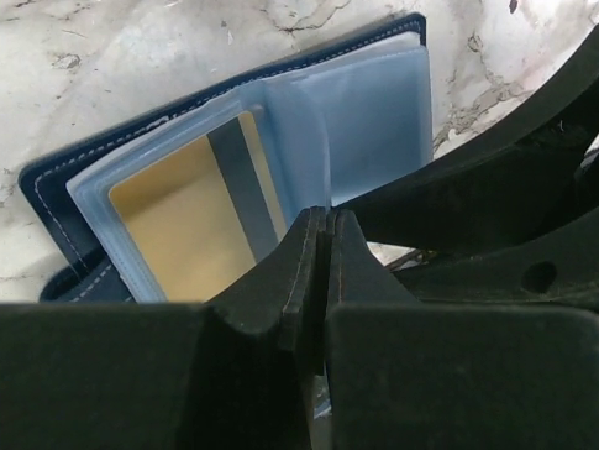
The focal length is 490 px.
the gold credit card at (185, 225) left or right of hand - left
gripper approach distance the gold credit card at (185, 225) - 0.8 cm
